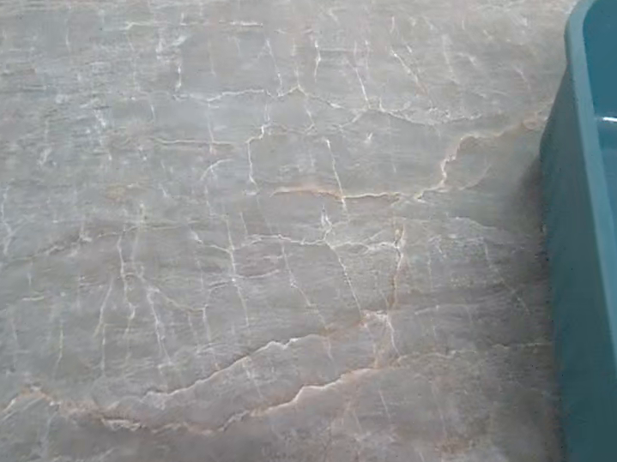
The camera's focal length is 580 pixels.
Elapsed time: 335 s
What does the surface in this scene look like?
It's a grey, marble-look surface with white and brownish veins.

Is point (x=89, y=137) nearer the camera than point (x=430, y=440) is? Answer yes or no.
no

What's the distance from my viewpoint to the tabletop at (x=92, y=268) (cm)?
Estimated at 23.9 cm.

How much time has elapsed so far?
335 seconds

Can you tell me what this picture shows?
It shows a grey, marble-patterned surface with pale and rusty veins, and part of a teal container along the right edge.

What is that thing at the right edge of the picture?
It's part of a teal container, such as a bin or tray.

